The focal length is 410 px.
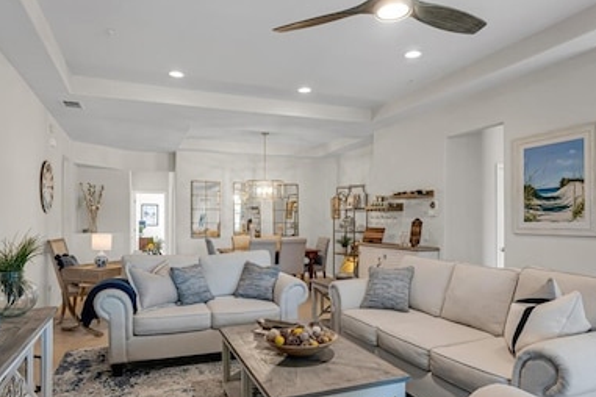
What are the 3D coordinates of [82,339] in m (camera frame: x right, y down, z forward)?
(-2.30, 1.52, 4.26)

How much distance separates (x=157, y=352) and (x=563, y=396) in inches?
113

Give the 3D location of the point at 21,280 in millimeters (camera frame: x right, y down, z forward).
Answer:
(-1583, 475, 2309)

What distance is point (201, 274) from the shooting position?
400 centimetres

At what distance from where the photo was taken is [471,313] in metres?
2.97

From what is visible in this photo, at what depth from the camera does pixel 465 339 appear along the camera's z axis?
105 inches

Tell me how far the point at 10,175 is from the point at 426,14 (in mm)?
3274

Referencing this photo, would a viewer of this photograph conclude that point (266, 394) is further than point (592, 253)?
No

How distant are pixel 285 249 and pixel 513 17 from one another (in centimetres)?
479

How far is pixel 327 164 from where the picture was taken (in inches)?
356

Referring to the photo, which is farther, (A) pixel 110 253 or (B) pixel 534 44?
(A) pixel 110 253

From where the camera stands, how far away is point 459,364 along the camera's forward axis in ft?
7.50

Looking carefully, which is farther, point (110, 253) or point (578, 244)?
point (110, 253)

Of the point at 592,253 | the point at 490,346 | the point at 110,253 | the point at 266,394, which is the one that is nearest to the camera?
the point at 266,394

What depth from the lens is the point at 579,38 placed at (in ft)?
10.3

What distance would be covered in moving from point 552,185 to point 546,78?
953 millimetres

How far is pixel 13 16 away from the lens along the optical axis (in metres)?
2.68

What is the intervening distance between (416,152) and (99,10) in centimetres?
392

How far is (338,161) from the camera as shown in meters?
8.71

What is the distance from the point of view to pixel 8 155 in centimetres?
328

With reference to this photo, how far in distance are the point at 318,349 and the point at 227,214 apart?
6333 millimetres

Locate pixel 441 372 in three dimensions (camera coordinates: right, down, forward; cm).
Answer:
(86, 105, 240)

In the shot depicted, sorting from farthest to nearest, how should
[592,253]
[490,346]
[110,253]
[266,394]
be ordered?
[110,253], [592,253], [490,346], [266,394]
